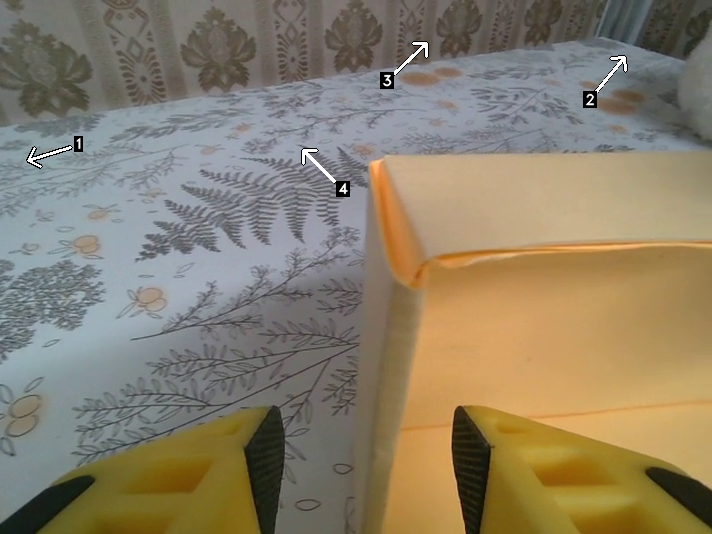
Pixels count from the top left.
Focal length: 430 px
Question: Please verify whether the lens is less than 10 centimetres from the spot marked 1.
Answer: no

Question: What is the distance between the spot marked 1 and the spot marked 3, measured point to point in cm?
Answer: Roughly 41.2 centimetres in a straight line.

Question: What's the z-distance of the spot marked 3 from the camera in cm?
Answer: 49.9 centimetres or so.

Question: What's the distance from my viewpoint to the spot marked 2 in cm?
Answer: Around 51.6 centimetres.

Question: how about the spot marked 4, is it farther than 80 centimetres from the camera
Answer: no

